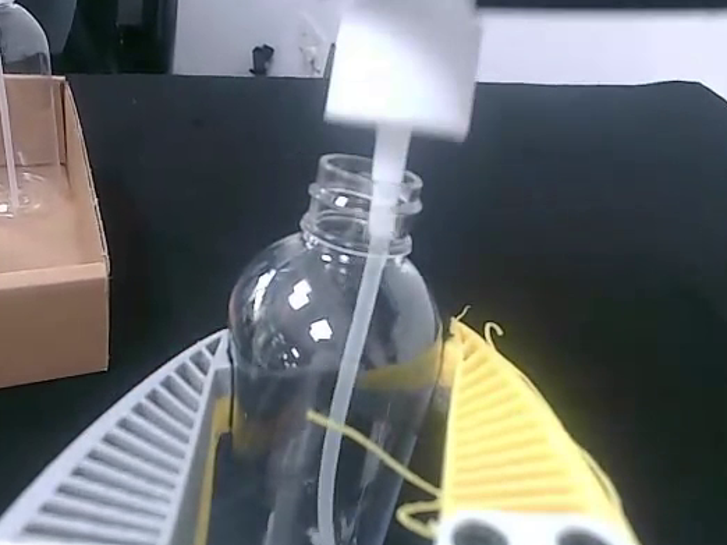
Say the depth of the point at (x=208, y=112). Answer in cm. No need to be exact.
Depth: 44 centimeters.
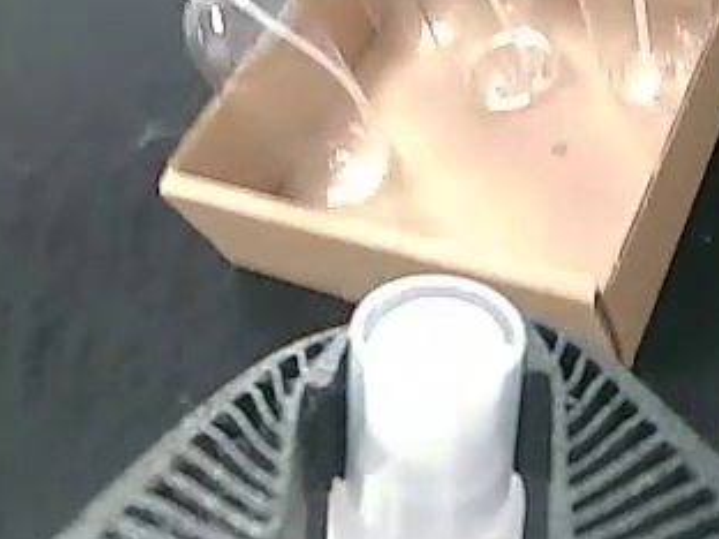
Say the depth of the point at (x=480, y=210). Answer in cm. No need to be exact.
Depth: 33 centimeters.
